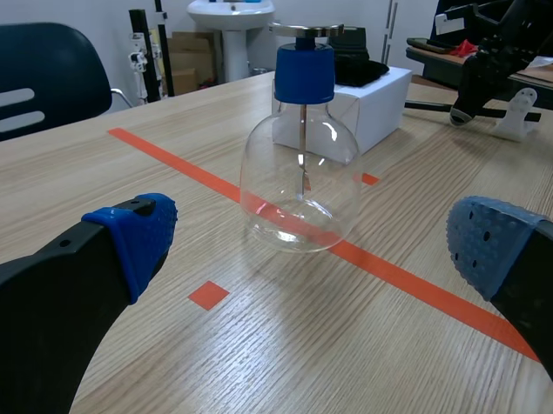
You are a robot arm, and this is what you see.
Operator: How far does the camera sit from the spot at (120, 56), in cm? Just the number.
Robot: 168.8
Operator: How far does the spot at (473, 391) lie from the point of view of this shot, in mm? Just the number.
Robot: 176
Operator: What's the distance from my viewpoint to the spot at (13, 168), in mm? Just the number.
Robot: 368
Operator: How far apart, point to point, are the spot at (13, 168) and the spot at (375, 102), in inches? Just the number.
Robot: 15.8
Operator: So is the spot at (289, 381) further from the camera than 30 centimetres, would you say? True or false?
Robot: false
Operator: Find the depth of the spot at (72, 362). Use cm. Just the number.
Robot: 7.3
